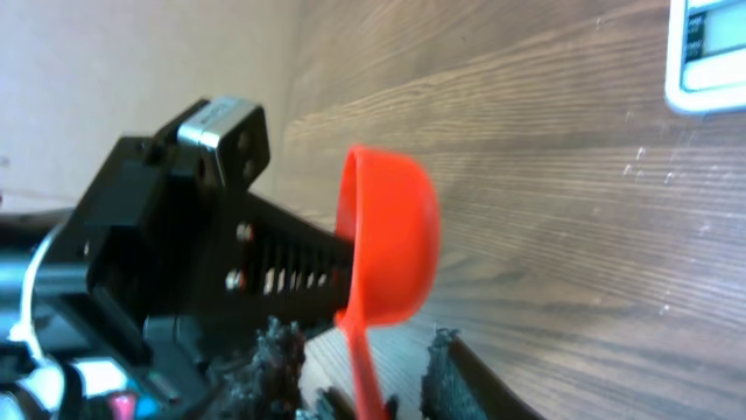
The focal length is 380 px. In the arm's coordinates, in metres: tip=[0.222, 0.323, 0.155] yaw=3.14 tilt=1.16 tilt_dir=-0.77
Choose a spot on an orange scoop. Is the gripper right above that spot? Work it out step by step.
Orange scoop: at (387, 210)
Where the gripper would land: (669, 330)
Offset right in the image ≈ -0.009 m
Offset up in the image ≈ 0.039 m
Image right, in the arm's axes = (cos(yaw), sin(yaw)) = (cos(3.14), sin(3.14)) = (-1.000, 0.002)
Image up, in the arm's axes = (-sin(yaw), cos(yaw)) = (-0.002, -1.000)
Move = offset right × image right + offset up × image up = -0.009 × (-1.000, 0.002) + 0.039 × (-0.002, -1.000) = (0.009, -0.039) m
New position = tip + move = (0.222, 0.323) + (0.009, -0.039) = (0.231, 0.284) m
Length of the move = √(0.009² + (-0.039)²) = 0.040 m
Lined up (within 0.02 m)? 0.040 ≥ 0.02, so no
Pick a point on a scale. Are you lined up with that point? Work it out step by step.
Scale: at (705, 68)
Where the gripper would land: (669, 330)
Offset right in the image ≈ 0.039 m
Offset up in the image ≈ 0.112 m
Image right, in the arm's axes = (cos(yaw), sin(yaw)) = (cos(3.14), sin(3.14)) = (-1.000, 0.002)
Image up, in the arm's axes = (-sin(yaw), cos(yaw)) = (-0.002, -1.000)
Move = offset right × image right + offset up × image up = 0.039 × (-1.000, 0.002) + 0.112 × (-0.002, -1.000) = (-0.039, -0.112) m
New position = tip + move = (0.222, 0.323) + (-0.039, -0.112) = (0.183, 0.211) m
Length of the move = √((-0.039)² + (-0.112)²) = 0.119 m
Lined up (within 0.02 m)? 0.119 ≥ 0.02, so no
